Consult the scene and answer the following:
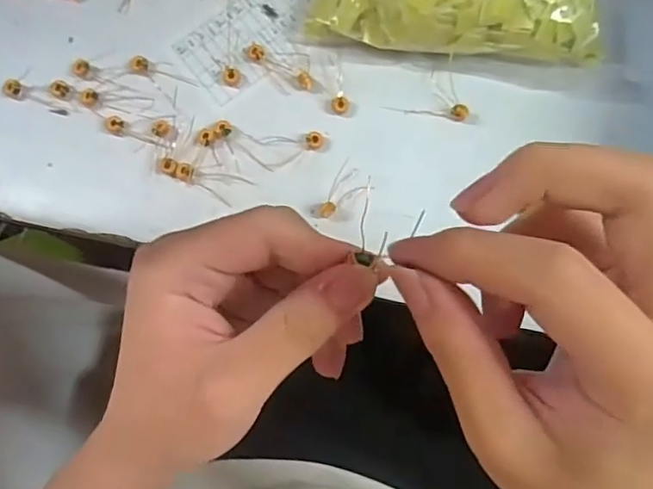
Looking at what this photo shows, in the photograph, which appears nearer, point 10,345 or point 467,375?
point 467,375

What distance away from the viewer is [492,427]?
0.167 m

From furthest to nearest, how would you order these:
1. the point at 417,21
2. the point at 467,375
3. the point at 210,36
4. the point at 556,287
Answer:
the point at 210,36, the point at 417,21, the point at 467,375, the point at 556,287

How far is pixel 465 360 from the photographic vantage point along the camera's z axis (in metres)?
0.164

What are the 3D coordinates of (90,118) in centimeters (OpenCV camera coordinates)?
(-16.0, -8.5, 38.5)

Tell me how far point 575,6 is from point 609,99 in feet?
0.219

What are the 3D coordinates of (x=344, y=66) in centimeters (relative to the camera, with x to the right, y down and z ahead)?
(1.2, -12.2, 38.9)

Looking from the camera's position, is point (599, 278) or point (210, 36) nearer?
point (599, 278)

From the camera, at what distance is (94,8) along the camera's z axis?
0.405m

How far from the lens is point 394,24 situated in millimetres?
360

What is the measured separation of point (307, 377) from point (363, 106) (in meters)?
0.209

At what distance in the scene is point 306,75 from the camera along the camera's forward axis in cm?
38.4

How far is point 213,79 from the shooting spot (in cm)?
39.1

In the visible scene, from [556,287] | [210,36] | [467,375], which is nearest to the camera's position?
[556,287]

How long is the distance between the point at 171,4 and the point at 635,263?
363mm

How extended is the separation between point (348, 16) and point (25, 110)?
0.739 feet

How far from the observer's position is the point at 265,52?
394 mm

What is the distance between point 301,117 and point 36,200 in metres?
0.183

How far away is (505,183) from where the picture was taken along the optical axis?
0.153 m

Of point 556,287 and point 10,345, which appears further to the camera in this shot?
point 10,345

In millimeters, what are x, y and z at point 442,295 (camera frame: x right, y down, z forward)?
(33, 14, 160)

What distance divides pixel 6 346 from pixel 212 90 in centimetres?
23.6

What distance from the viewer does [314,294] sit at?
190 mm
